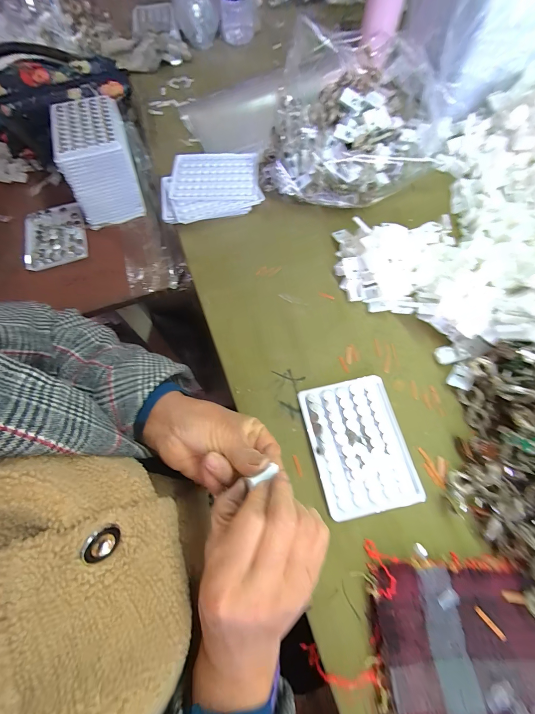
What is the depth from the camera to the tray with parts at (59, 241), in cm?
48.0
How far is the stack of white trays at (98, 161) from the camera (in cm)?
45.3
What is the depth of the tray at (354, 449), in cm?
30.1
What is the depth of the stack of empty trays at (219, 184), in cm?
43.9
